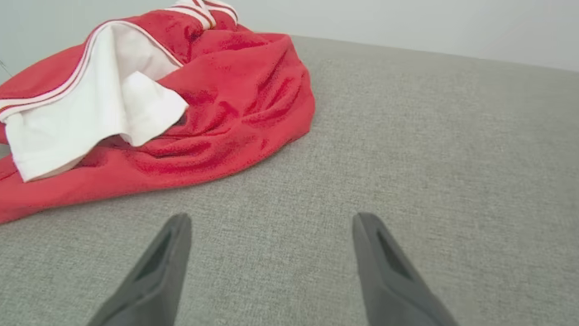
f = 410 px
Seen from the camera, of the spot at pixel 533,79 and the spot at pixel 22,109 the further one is the spot at pixel 533,79.
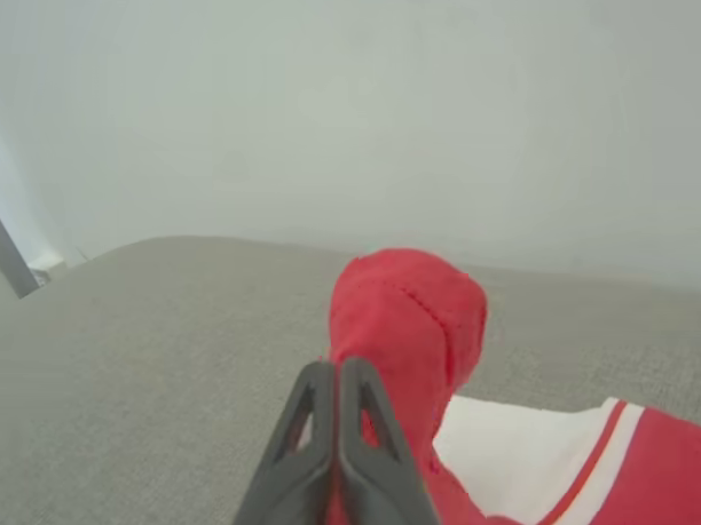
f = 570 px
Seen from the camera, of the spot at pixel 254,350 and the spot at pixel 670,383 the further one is the spot at pixel 254,350.
